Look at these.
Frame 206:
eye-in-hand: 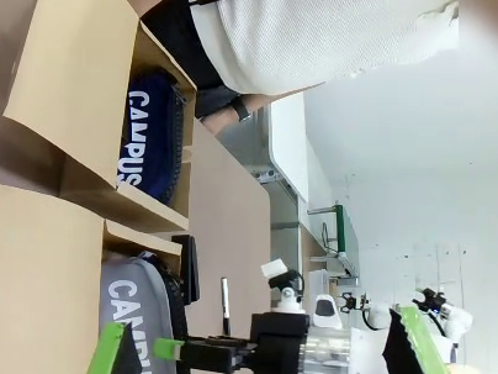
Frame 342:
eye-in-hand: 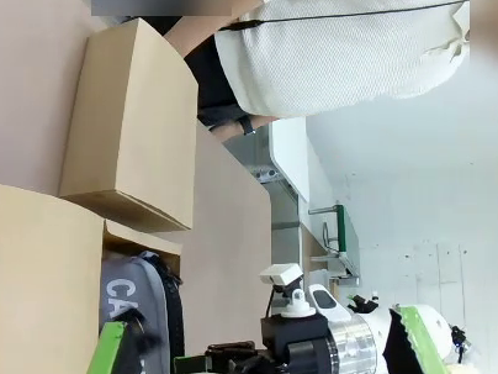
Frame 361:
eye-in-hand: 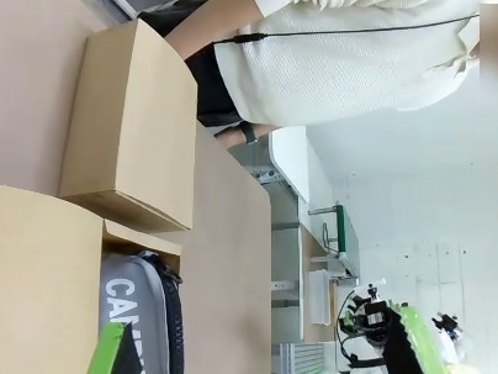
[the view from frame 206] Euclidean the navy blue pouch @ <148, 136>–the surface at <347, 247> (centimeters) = 199.1
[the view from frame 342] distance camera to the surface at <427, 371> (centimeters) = 10.0
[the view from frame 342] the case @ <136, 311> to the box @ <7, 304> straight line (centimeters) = 22.7
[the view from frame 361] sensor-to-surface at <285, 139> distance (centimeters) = 173.0
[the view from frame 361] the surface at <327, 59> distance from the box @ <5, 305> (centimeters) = 71.3
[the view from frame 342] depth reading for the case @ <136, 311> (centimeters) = 52.0
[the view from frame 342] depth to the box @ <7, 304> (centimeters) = 30.8
